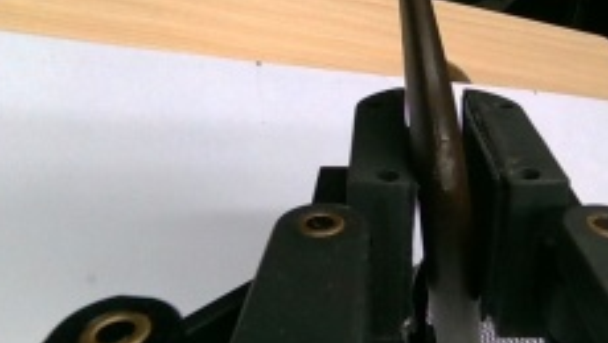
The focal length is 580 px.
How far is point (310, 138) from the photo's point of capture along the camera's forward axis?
295 millimetres

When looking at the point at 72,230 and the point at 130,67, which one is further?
the point at 130,67

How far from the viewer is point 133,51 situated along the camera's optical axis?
27.9cm

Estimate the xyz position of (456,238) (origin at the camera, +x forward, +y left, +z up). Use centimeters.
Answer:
(8.4, -2.3, -1.0)

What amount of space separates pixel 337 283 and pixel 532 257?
3.4cm

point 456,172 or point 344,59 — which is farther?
point 344,59

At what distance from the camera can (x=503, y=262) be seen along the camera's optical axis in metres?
0.082

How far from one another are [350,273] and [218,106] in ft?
0.739

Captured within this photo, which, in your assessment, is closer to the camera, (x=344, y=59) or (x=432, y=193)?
(x=432, y=193)

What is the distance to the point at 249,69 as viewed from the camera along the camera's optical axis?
30.2 cm

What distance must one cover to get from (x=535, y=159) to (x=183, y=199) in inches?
7.50

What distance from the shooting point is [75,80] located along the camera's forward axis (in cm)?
26.1

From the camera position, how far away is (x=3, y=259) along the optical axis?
219mm

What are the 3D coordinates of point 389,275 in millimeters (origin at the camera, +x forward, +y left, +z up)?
(86, -13, -16)

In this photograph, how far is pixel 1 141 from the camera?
238 millimetres

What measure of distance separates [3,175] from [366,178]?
0.189 metres

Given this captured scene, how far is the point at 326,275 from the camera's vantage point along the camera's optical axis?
0.067m
